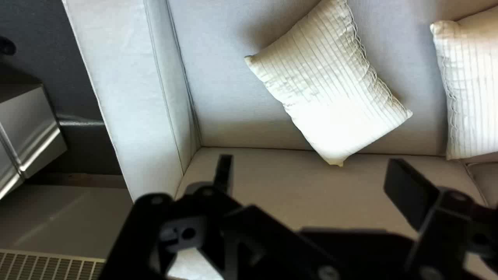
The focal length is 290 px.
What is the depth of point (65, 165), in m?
1.652
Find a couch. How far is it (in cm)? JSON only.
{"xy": [191, 110], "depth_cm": 93.9}
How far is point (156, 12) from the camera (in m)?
0.747
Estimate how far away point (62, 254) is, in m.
1.083
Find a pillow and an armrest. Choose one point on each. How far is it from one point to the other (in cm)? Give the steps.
Pillow: at (317, 74), depth ~ 68.8 cm
Armrest: at (123, 31), depth ~ 75.3 cm
Gap across the image ~ 51.2 cm
Depth gap = 75.3 - 68.8 = 6.5 cm
Total distance = sqrt(gap across the image**2 + depth gap**2) = sqrt(51.2**2 + 6.5**2) = 51.6 cm
